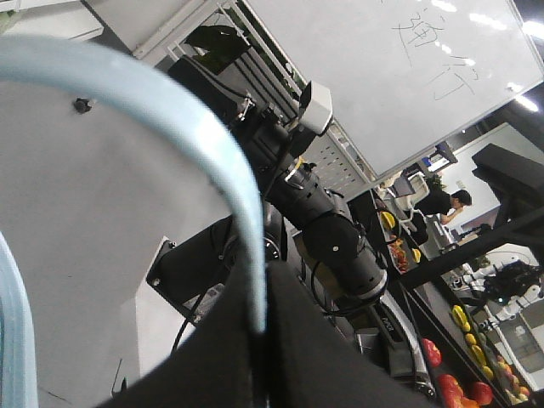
From the viewpoint of this photo, pixel (528, 177) is 1.58 metres away.
Along the camera's viewing axis, pixel (211, 391) is 0.06 metres out.
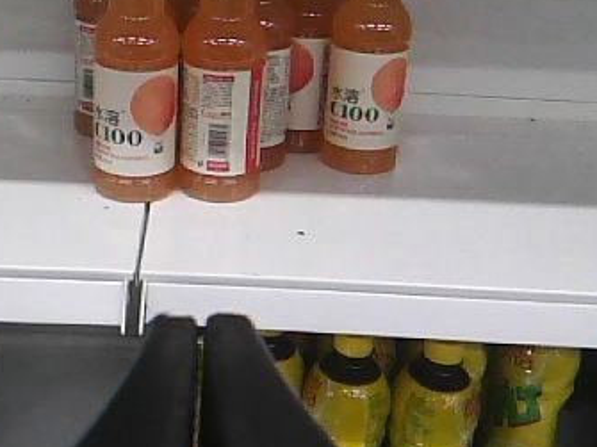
From the viewpoint of this photo, pixel (246, 241) is 0.62 metres away.
Along the camera's viewing axis, pixel (273, 152) is 0.73 metres out.
